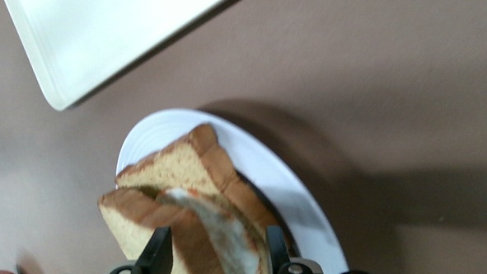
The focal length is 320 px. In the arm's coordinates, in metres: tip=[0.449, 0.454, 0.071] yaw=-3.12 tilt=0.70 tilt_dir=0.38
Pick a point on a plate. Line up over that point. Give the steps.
Plate: at (303, 214)
Where the gripper would land: (265, 202)
Gap right in the picture ≈ 0.028 m
Gap up in the picture ≈ 0.006 m, ignoring height (the point only appears below the landing spot because of the viewpoint)
Picture right, in the arm's axes = (cos(yaw), sin(yaw)) = (cos(-3.12), sin(-3.12)) = (-1.000, -0.022)
Picture up, in the arm's axes = (-sin(yaw), cos(yaw)) = (0.022, -1.000)
Move = gap right * picture right + gap up * picture up = 0.028 * (-1.000, -0.022) + 0.006 * (0.022, -1.000) = (-0.028, -0.007) m
Goal = tip + move = (0.449, 0.454) + (-0.028, -0.007) = (0.421, 0.447) m
Length of the move = sqrt((-0.028)^2 + (-0.007)^2) = 0.029 m
Already lined up (within 0.02 m)? 0.029 >= 0.02, so no
